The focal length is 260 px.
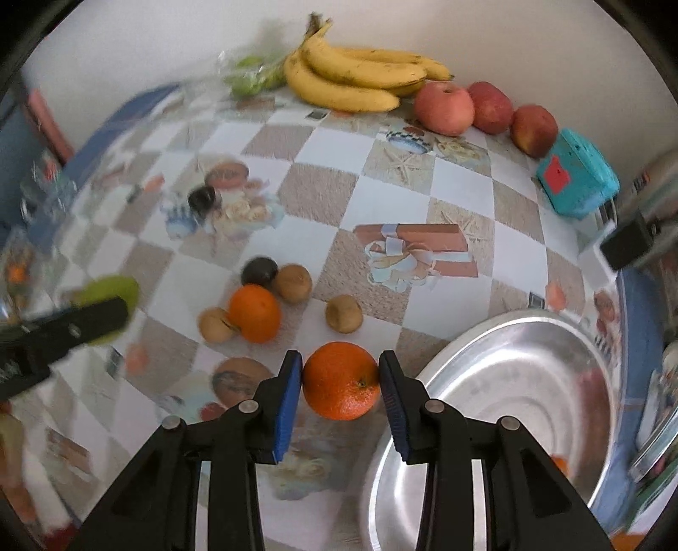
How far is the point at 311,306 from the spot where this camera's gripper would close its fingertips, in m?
0.063

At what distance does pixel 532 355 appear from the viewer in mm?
160

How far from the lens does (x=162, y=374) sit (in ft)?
0.535

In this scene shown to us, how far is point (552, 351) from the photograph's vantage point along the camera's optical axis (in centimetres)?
15.4

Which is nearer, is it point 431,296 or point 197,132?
point 431,296

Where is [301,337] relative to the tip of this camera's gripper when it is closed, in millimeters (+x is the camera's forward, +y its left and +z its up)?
(46, 26, 5)

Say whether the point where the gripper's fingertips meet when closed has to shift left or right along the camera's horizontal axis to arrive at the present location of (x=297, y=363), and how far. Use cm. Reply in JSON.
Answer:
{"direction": "left", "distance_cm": 2.0}

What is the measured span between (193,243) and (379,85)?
10.52 inches

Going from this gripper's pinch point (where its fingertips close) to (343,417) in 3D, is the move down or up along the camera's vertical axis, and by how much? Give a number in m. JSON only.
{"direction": "down", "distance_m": 0.024}

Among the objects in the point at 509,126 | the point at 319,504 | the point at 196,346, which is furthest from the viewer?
the point at 509,126

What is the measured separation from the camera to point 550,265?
0.193 metres

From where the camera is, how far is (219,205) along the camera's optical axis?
0.713 feet

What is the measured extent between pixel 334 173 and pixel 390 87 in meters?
0.149

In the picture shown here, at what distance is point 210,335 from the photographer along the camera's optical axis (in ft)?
0.511

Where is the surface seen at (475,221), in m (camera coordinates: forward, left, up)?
(0.206, -0.125, 0.063)

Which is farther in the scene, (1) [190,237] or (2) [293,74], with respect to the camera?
(2) [293,74]

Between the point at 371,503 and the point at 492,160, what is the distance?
345 mm

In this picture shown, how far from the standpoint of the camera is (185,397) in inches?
6.20

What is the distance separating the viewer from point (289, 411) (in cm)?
9.0

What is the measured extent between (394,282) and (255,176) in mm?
165

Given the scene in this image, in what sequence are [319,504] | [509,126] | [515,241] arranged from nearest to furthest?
[319,504], [515,241], [509,126]

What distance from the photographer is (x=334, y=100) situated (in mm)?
251

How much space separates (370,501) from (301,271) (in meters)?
0.149

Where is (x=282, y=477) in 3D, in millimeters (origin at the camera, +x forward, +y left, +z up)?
(140, 37, -125)

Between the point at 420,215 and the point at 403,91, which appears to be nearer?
the point at 420,215

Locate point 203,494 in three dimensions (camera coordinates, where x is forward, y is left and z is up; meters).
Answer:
(0.132, 0.101, -0.153)

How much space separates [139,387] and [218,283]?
11.4cm
